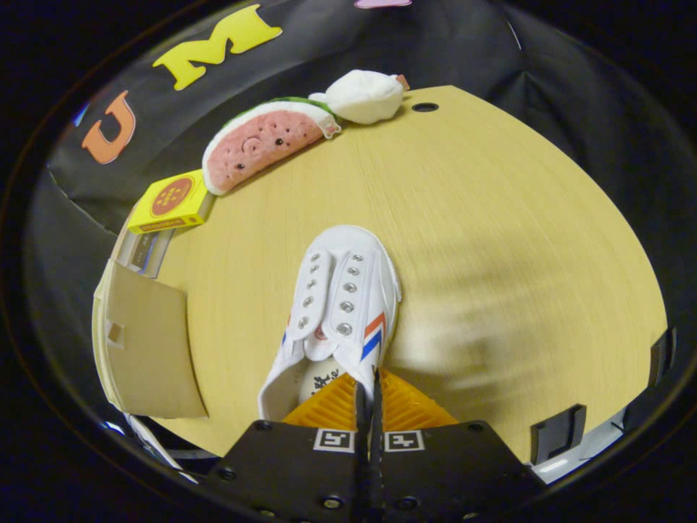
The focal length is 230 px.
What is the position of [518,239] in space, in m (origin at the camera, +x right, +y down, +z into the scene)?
(0.157, -0.025, 0.176)

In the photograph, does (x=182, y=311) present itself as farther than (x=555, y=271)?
Yes

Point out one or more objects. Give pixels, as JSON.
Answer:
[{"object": "white shoe", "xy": [341, 290]}, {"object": "yellow box", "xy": [170, 203]}]

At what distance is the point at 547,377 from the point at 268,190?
0.485m

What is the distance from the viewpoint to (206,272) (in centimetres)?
35.9

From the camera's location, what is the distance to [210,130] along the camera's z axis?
51.8 centimetres

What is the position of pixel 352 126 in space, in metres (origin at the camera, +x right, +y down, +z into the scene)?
(-0.002, -0.315, 0.403)

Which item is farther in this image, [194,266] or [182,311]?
[194,266]

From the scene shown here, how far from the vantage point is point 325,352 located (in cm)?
13.7

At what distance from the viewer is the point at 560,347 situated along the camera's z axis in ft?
0.378

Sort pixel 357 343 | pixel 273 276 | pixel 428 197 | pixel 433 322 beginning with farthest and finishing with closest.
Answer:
pixel 273 276
pixel 428 197
pixel 433 322
pixel 357 343

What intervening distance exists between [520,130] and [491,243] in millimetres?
267

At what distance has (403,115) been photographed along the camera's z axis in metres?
0.364

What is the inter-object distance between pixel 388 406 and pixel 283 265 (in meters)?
0.225

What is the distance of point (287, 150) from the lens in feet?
1.280

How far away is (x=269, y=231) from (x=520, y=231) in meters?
0.317

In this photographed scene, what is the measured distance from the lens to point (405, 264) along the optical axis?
21.5cm

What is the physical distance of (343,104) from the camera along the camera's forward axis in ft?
1.058
